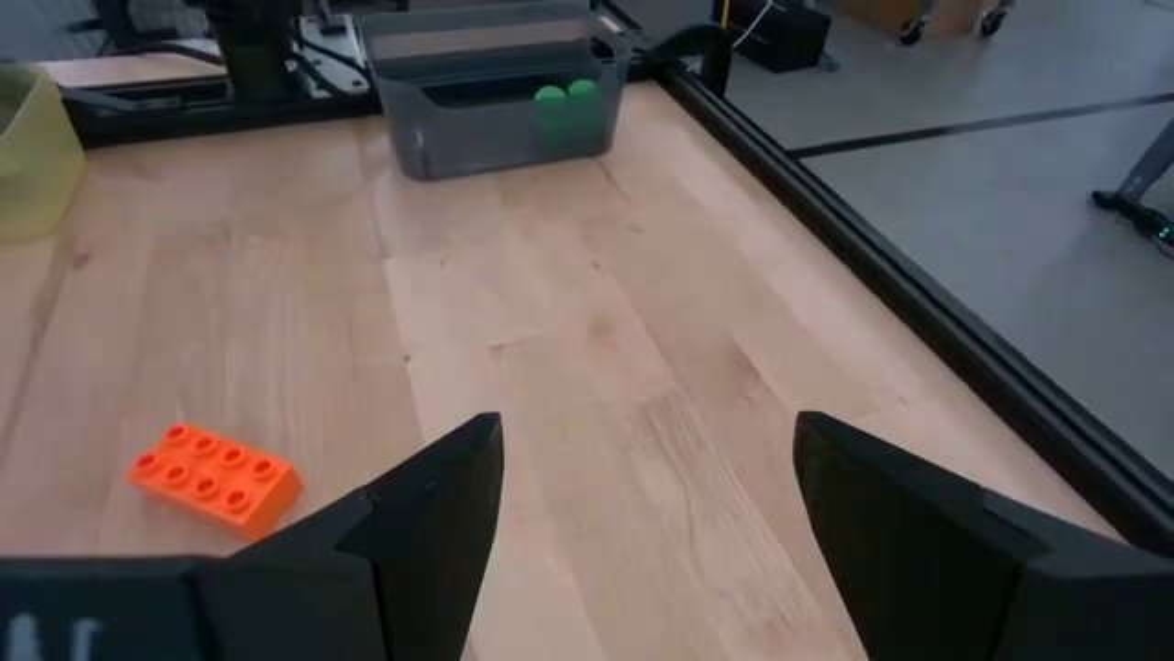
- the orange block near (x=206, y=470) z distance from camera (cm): 25.5
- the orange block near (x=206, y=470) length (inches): 2.5
